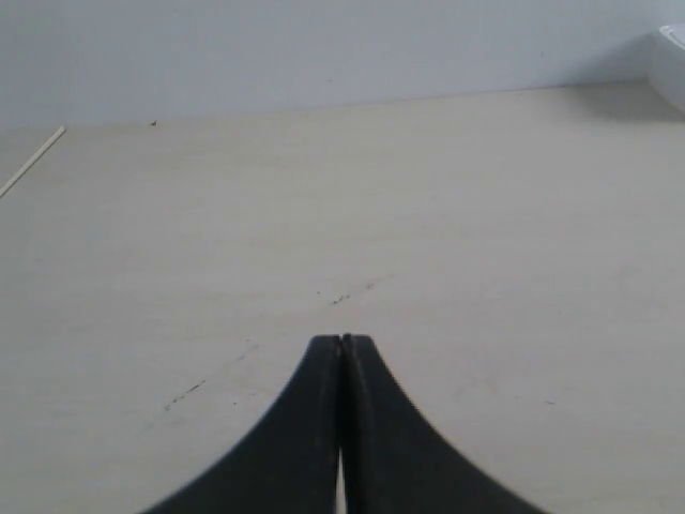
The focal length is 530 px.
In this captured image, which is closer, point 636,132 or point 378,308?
point 378,308

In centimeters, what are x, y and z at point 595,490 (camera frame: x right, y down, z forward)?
(12.3, 12.5, 25.7)

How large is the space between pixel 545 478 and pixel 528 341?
0.091m

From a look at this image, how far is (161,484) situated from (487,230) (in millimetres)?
297

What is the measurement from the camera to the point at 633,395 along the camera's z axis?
297mm

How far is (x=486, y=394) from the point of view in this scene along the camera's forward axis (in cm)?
30.7

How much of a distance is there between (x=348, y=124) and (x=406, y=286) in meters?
0.298

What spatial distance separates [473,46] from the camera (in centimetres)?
62.9

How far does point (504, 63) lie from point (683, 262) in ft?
1.142

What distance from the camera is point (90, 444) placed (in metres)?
0.305

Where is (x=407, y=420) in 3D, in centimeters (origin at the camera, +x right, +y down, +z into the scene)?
(1.0, 2.9, 8.1)

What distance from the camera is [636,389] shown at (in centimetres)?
30.1

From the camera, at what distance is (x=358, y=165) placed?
1.788 ft

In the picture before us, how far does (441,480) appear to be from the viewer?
6.5cm

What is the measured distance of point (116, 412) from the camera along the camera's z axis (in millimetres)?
322

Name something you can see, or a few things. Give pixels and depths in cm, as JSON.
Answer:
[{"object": "table", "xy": [322, 214], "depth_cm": 47.7}, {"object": "white container", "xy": [672, 65], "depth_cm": 56.9}]

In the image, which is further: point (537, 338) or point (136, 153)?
point (136, 153)

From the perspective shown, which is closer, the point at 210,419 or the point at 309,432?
the point at 309,432
